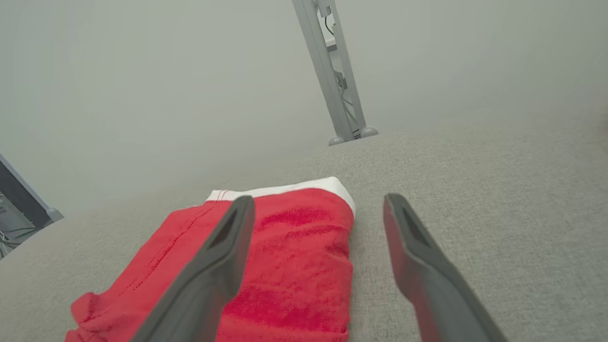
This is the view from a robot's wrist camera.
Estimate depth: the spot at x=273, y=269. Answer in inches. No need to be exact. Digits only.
7
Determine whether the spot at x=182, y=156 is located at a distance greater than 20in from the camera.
yes
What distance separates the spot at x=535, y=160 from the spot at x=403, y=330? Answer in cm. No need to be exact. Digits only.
18
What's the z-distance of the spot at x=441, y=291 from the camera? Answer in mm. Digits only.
70
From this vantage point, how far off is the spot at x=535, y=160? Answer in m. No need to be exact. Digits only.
0.25
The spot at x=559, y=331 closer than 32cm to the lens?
yes
